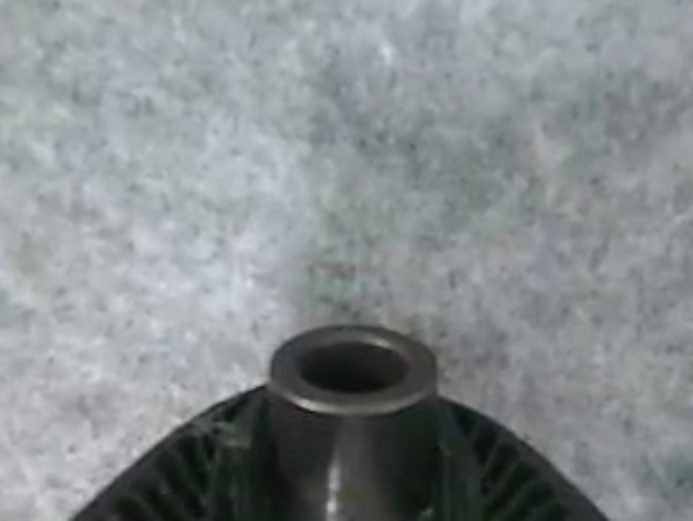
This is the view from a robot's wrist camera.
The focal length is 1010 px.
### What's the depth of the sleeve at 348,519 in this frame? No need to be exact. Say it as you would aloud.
one hundred eleven millimetres

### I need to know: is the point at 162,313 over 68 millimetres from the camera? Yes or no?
yes

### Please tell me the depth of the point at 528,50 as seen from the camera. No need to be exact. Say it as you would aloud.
one hundred twenty-two millimetres

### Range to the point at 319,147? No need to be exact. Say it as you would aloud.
one hundred twenty-six millimetres

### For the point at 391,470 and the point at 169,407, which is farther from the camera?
the point at 169,407

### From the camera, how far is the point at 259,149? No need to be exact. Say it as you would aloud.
one hundred twenty-six millimetres

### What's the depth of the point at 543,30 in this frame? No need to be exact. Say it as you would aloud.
one hundred twenty-one millimetres

